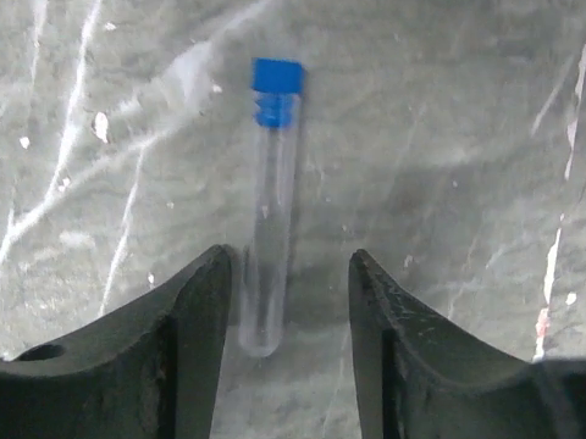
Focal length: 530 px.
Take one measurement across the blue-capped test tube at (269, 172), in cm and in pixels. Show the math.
Physical size ≈ 8.8 cm
Edges: (255, 356), (279, 60)
Apparent size = √((279 − 255)² + (356 − 60)²) = 297 px
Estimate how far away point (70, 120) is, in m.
0.137
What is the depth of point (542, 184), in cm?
16.1
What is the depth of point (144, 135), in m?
0.141
